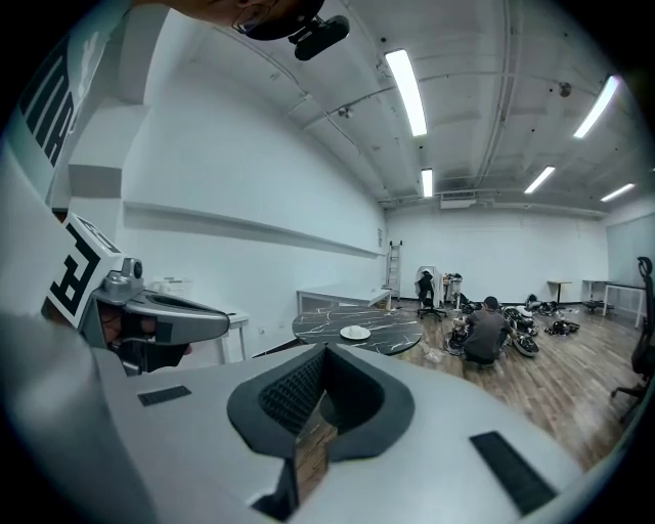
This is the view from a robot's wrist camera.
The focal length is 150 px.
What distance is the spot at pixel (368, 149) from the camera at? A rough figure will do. 2.5 m.
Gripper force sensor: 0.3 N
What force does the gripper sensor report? The gripper sensor reports a force of 0.3 N.
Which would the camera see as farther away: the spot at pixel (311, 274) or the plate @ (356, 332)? The spot at pixel (311, 274).
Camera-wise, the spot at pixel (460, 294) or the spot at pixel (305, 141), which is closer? The spot at pixel (305, 141).
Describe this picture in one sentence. A fisheye view from a gripper shows a large white-walled room with a wood-look floor, a dark marbled table with a white item on it, and a person crouching among equipment on the floor.
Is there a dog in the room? No, there isn't.
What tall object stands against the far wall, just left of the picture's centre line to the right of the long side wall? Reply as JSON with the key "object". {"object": "ladder"}
